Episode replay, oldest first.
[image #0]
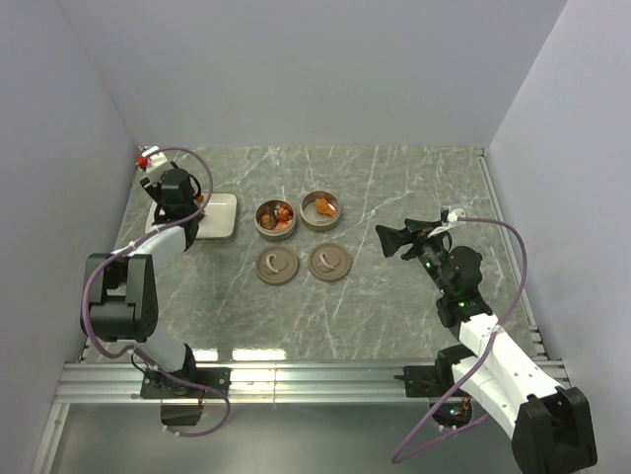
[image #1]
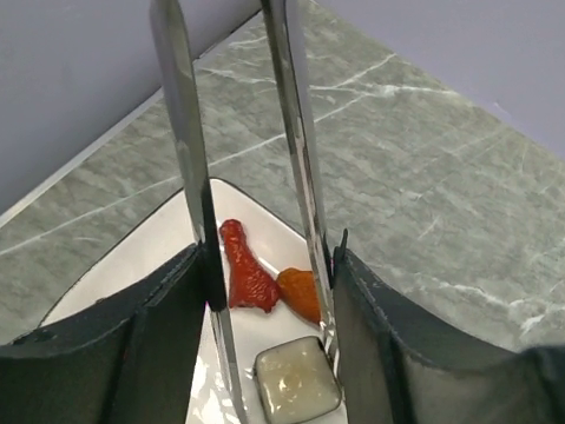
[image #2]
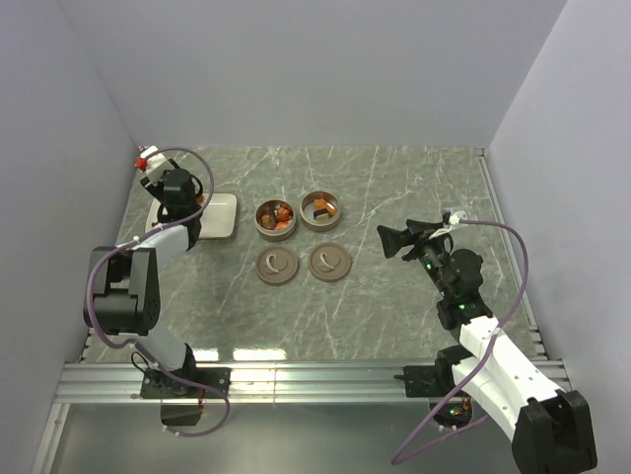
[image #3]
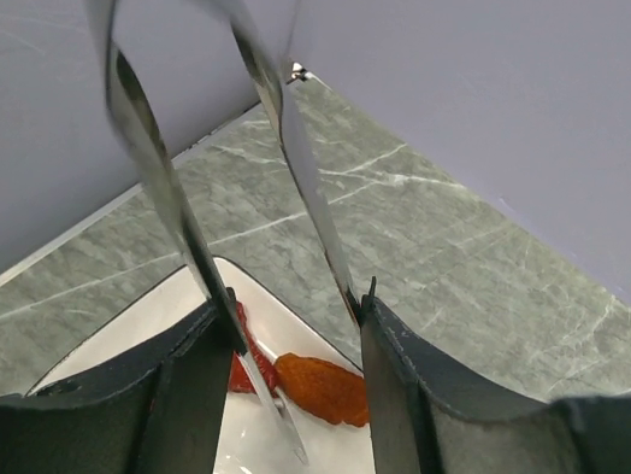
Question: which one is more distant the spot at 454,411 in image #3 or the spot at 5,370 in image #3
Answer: The spot at 5,370 in image #3

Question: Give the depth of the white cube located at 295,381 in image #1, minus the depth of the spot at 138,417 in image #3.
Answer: 18.9 centimeters

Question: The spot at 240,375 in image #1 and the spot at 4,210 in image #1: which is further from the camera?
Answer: The spot at 4,210 in image #1

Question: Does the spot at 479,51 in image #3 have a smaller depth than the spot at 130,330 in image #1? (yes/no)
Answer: No

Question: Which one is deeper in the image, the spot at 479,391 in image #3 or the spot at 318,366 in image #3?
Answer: The spot at 318,366 in image #3

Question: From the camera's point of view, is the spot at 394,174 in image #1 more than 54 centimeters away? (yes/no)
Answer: No

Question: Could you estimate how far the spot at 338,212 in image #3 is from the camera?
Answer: 38.5 centimeters

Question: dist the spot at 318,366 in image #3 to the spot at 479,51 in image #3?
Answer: 26.8 centimeters

